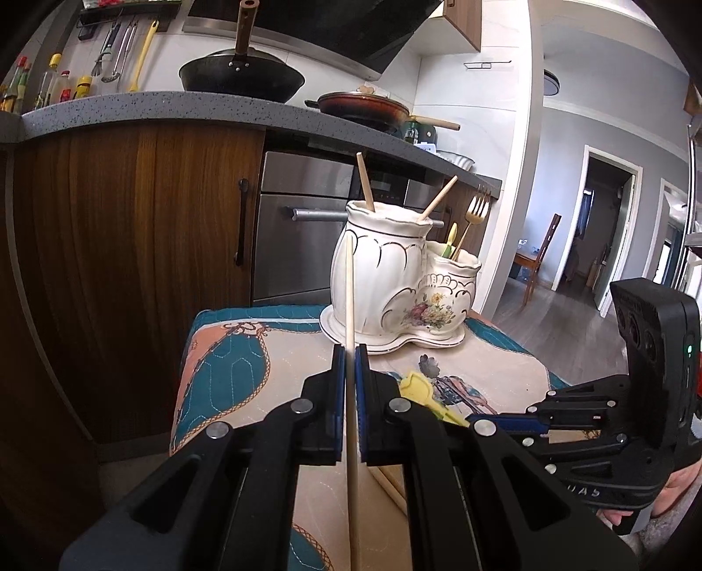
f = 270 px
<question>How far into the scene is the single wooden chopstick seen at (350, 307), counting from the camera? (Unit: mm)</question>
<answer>roughly 146 mm</answer>
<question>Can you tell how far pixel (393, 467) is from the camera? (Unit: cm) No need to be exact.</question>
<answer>roughly 16 cm</answer>
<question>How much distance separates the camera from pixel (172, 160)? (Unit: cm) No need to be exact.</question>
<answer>roughly 31 cm</answer>
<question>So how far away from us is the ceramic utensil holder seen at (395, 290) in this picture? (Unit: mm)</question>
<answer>roughly 238 mm</answer>
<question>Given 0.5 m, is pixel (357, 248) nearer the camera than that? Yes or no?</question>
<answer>yes</answer>
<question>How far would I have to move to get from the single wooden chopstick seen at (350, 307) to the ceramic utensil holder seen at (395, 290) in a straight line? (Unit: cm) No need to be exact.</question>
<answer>roughly 10 cm</answer>
